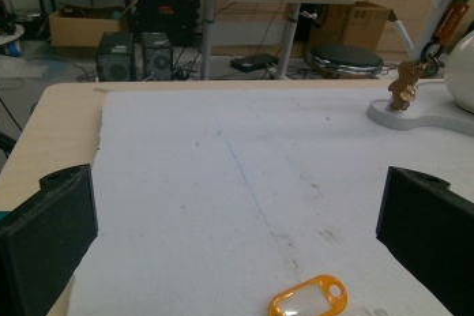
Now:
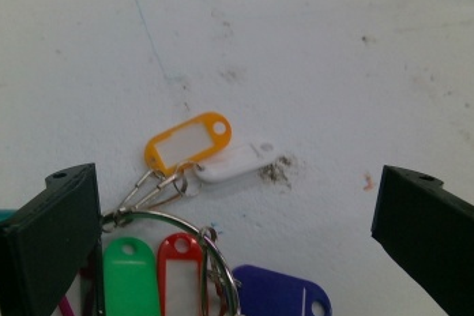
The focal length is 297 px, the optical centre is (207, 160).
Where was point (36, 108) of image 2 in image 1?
[169, 257]
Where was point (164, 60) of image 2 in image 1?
[268, 218]
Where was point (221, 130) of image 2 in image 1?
[337, 293]
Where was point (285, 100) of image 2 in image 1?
[384, 261]
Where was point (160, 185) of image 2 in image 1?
out of view
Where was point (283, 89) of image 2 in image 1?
[380, 250]
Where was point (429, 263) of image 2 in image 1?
on the gripper
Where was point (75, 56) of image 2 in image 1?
[196, 211]
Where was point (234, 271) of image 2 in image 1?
out of view
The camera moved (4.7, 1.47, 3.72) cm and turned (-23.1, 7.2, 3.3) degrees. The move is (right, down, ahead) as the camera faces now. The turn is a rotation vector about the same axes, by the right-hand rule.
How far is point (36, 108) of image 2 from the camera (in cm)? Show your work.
Match in image 1: (169, 257)
Lens distortion: small
Corrected for the turn = (169, 257) rotated by (23.1, -7.2, -3.3) degrees = (135, 138)
Parallax in x = 135 - 36 = 99 px
Pixels from centre = 135 - 207 = -72 px
Depth = (focal length * move right - pixels from centre * move ahead) / parallax = (297 * 4.7 - (-72) * 3.72) / 99 = (1395.9 - (-267.84)) / 99 = 1663.74 / 99 = 16.8 cm
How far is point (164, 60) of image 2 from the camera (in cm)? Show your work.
Match in image 1: (268, 218)
Lens distortion: small
Corrected for the turn = (268, 218) rotated by (23.1, -7.2, -3.3) degrees = (229, 94)
Parallax in x = 229 - 164 = 65 px
Pixels from centre = 229 - 207 = 22 px
Depth = (focal length * move right - pixels from centre * move ahead) / parallax = (297 * 4.7 - 22 * 3.72) / 65 = (1395.9 - 81.84) / 65 = 1314.06 / 65 = 20.2 cm
